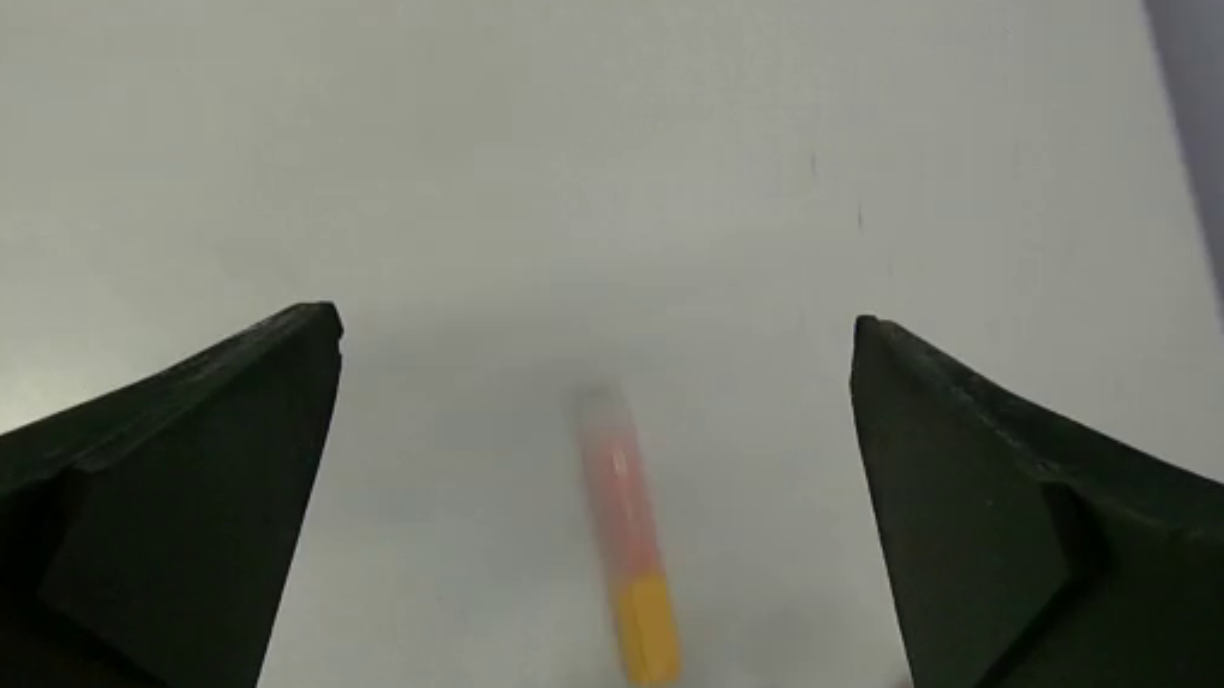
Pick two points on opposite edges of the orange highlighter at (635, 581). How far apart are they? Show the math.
True span ~ 12.4 cm
Opposite edges: (597, 387), (657, 687)
Apparent span = sqrt((657 - 597)**2 + (687 - 387)**2) = 306 px
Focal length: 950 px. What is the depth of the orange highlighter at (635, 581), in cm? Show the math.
Depth = focal length * true span / apparent span = 950 * 12.4 / 306 = 38.5 cm
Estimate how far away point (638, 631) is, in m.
0.384
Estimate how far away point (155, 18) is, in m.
0.365
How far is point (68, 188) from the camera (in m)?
0.341
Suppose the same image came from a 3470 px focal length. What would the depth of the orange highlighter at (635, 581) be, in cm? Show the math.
Depth = focal length * true span / apparent span = 3470 * 12.4 / 306 = 140.6 cm
